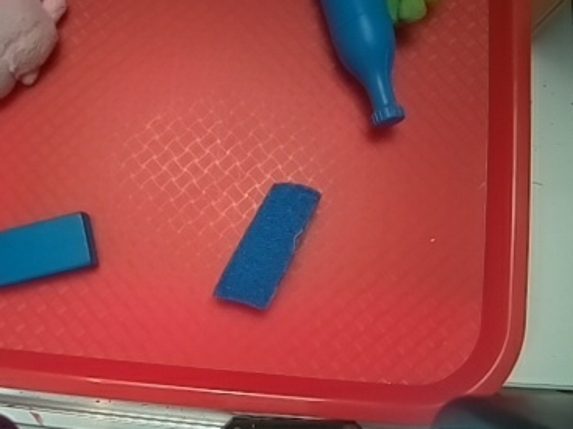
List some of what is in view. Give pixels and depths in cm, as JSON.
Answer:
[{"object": "bottle", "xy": [353, 19], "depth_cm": 28.5}]

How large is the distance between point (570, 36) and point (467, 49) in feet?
0.223

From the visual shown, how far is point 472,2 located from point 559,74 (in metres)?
0.067

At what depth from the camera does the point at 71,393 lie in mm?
257

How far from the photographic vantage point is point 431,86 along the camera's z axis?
31.4 centimetres

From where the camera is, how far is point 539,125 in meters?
0.320

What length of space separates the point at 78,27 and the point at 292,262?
0.188 meters

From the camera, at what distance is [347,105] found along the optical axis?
307 mm

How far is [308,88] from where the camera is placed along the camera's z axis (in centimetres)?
30.7

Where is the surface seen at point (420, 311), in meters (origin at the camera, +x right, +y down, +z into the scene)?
(0.075, 0.053, 0.292)

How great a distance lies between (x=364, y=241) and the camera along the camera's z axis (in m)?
0.295

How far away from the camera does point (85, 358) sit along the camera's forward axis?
26.8 centimetres

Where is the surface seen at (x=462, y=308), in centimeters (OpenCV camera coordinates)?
(9.8, 5.2, 29.5)

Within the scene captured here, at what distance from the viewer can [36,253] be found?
262 mm

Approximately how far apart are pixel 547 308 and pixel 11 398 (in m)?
0.307
